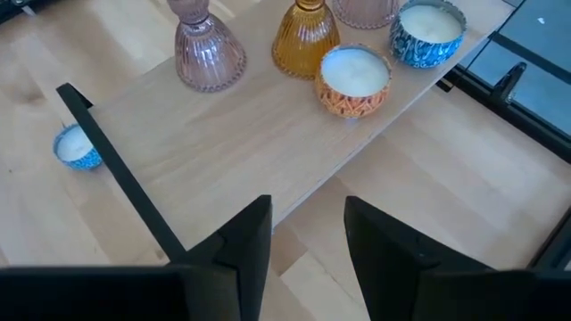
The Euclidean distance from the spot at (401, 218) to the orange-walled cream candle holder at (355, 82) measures 21.2 cm.
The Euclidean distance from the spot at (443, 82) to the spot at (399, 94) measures 23.4 cm.
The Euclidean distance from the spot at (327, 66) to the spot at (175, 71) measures 14.6 cm.
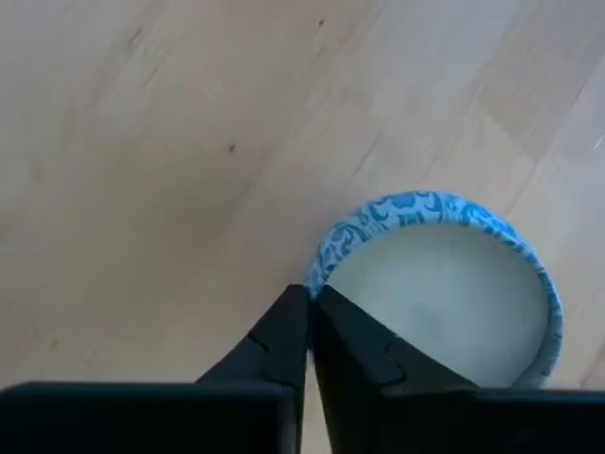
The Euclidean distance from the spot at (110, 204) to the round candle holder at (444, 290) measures 9.6 cm.
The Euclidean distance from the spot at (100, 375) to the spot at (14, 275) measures 3.8 cm.
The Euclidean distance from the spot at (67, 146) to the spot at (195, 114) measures 3.7 cm.
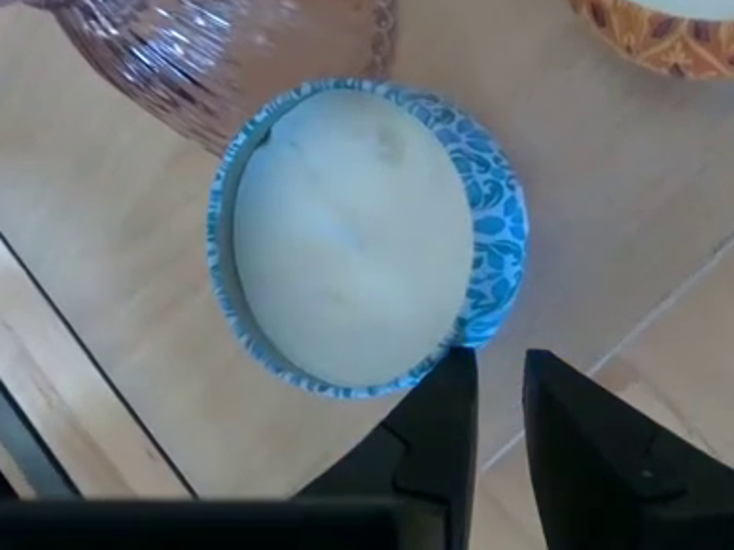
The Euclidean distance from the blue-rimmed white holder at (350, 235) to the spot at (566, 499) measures 6.3 cm.
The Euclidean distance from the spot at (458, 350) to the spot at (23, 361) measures 13.0 cm.
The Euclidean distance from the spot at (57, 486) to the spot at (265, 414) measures 5.0 cm.
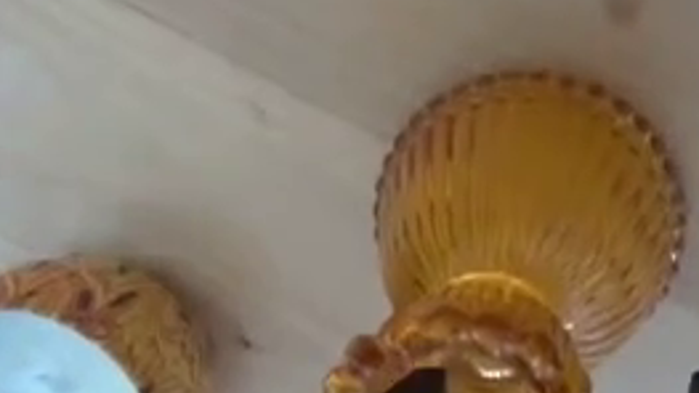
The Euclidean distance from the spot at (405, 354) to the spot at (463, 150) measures 5.9 cm.
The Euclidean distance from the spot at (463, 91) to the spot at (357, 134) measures 2.8 cm.
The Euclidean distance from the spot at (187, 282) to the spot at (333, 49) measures 7.1 cm.
